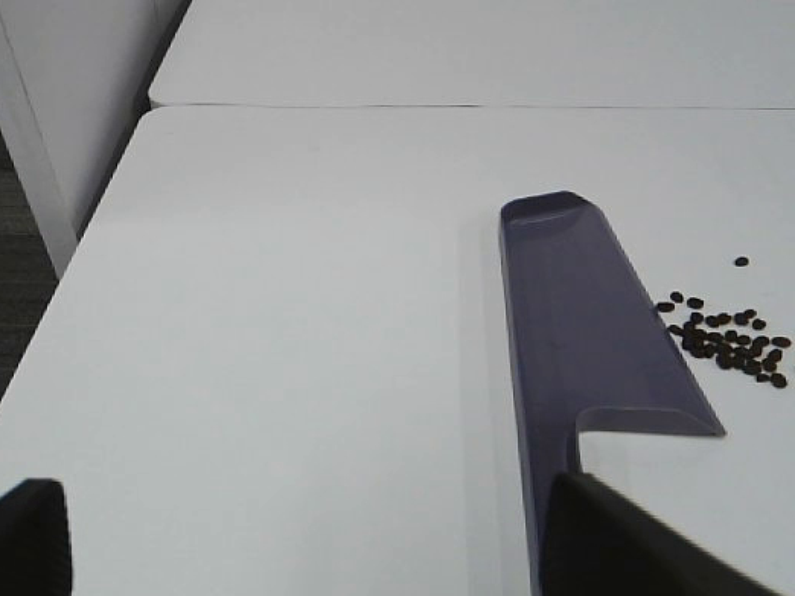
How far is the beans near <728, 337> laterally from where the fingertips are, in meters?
0.272 m to the right
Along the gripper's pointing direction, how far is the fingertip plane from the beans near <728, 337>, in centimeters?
about 34.0 cm
